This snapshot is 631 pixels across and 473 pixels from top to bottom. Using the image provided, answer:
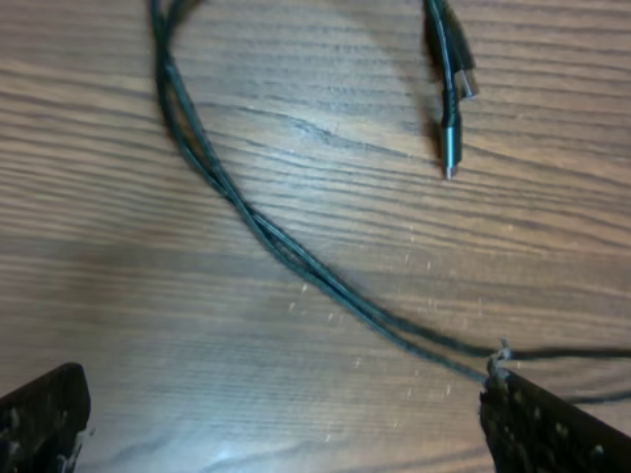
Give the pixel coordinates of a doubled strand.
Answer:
[260,230]

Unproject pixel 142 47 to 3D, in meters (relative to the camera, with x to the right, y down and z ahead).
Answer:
(-0.074, -0.080, 0.177)

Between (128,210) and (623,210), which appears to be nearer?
(128,210)

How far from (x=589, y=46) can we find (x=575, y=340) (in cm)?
15.7

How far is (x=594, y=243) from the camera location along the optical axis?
240 millimetres

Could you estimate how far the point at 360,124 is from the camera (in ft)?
0.67

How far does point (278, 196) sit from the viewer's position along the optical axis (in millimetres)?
197

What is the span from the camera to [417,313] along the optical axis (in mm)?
221

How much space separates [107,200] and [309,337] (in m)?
0.11

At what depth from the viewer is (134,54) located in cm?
17.6

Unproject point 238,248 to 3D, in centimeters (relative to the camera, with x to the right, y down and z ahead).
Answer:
(-3.6, 0.6, 19.6)

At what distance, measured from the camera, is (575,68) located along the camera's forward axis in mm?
225

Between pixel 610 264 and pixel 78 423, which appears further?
pixel 610 264

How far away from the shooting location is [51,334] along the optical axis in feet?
0.59

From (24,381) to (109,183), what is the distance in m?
0.10

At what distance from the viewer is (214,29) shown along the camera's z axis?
183mm

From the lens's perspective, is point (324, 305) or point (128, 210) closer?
point (128, 210)

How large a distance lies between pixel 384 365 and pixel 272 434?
66mm
